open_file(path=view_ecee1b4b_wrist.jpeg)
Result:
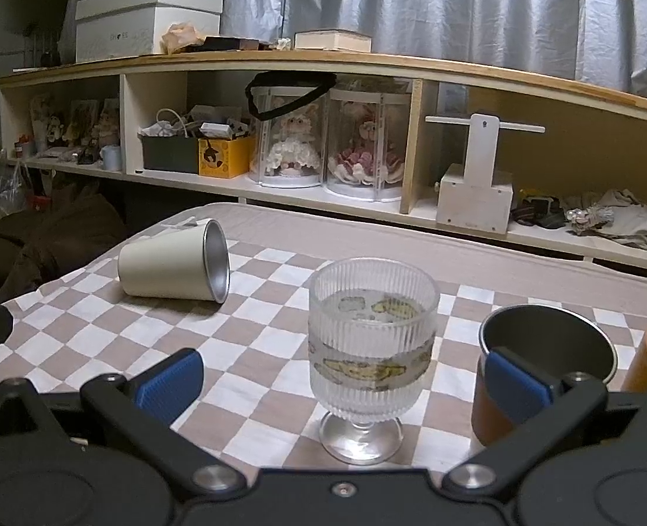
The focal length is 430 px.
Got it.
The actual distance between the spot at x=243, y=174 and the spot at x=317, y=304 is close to 82 centimetres.
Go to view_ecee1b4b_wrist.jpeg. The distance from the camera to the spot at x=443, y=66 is 65 centimetres.
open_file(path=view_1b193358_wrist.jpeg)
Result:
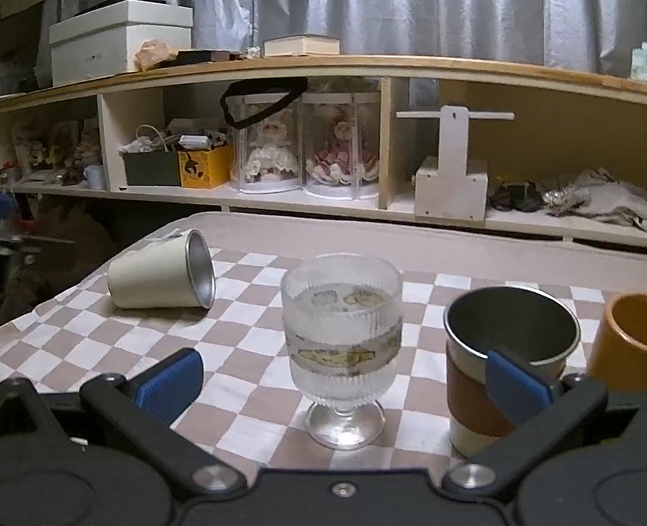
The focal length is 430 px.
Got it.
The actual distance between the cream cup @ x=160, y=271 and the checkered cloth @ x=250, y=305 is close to 10 centimetres.
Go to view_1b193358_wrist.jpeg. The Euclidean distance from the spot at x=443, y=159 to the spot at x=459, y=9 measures 46 centimetres.
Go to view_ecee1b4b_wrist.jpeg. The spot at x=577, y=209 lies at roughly 72 centimetres from the camera.
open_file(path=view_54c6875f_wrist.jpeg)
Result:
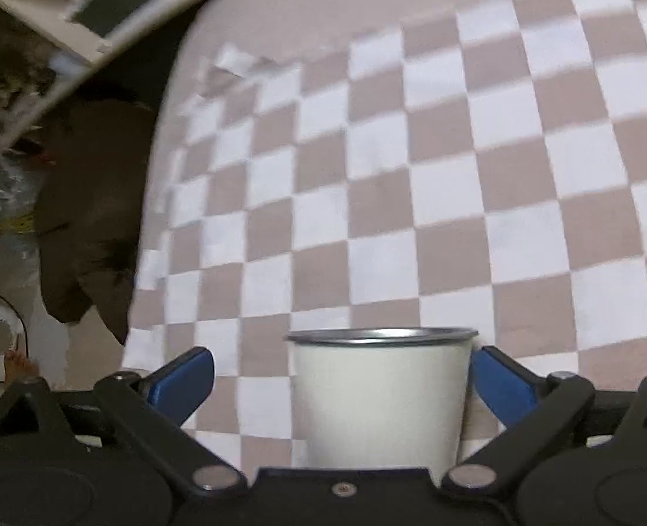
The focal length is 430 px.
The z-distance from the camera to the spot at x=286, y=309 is 26 centimetres.
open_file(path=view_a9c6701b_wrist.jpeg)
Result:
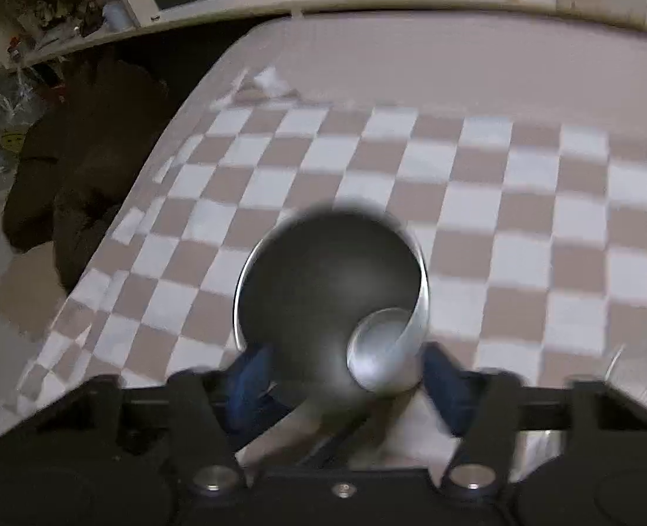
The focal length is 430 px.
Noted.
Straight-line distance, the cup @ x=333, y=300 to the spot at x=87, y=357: 25 centimetres.
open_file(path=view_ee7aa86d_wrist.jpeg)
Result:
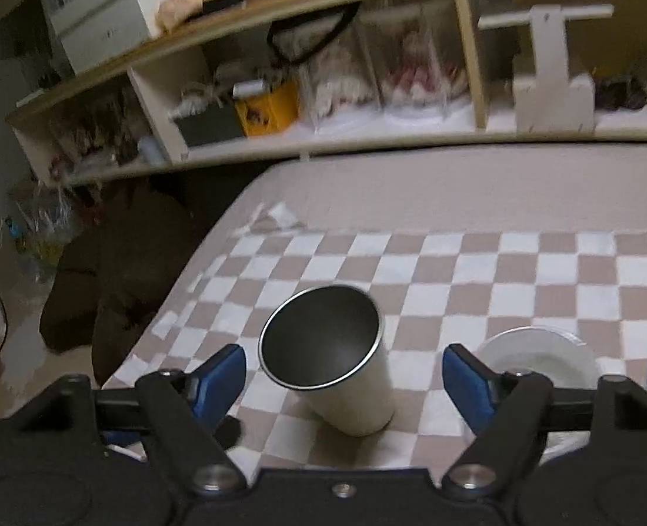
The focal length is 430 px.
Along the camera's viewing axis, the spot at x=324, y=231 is 52 centimetres out.
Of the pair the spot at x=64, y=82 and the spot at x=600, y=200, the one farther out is the spot at x=64, y=82.
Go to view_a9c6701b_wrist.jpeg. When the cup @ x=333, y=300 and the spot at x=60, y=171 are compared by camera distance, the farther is the spot at x=60, y=171.
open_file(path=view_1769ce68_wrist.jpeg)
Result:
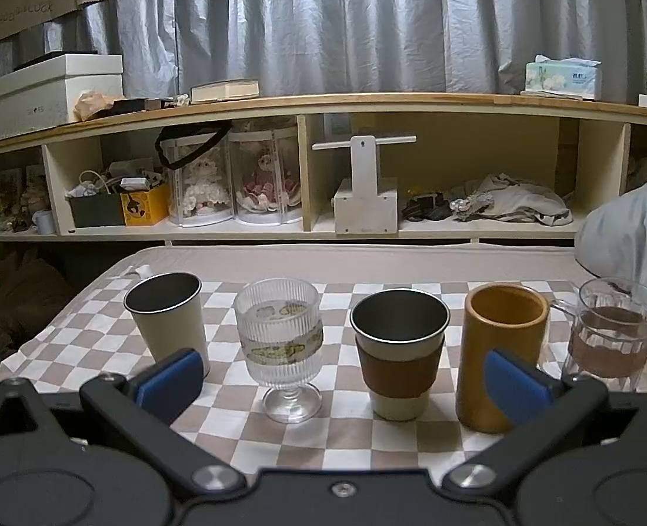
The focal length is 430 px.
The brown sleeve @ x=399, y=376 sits 34 centimetres from the camera.
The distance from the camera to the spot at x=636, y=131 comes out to 89 centimetres.
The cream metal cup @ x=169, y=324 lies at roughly 40 centimetres from the camera.
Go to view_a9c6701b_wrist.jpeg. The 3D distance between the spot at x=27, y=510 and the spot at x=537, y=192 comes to 32 centimetres.
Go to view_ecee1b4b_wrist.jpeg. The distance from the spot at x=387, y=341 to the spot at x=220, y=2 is 110 centimetres.
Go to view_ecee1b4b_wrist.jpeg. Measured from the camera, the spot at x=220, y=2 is 99 centimetres away.
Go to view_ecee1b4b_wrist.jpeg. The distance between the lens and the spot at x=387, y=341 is 21 centimetres.
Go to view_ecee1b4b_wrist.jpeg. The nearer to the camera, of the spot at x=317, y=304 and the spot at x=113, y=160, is the spot at x=317, y=304.
